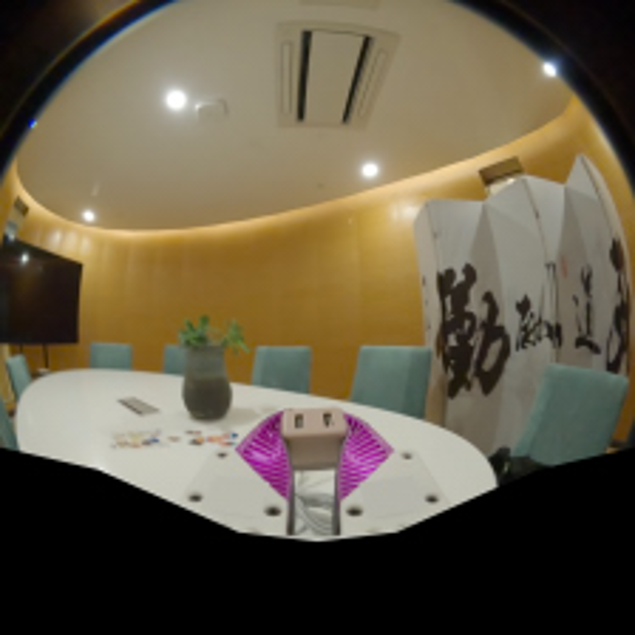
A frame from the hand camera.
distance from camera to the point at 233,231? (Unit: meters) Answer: It's 3.34 meters away.
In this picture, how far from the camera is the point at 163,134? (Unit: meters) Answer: 1.21 meters.
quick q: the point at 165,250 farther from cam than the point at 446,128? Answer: yes
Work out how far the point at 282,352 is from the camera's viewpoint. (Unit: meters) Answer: 1.82 meters.
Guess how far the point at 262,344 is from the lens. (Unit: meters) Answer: Roughly 3.19 meters.
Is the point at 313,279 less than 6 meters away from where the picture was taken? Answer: yes
